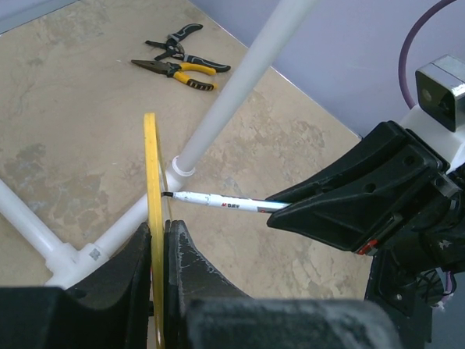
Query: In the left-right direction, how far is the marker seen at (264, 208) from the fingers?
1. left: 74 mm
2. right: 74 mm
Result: 2
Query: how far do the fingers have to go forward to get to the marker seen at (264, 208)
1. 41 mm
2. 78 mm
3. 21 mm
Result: 2
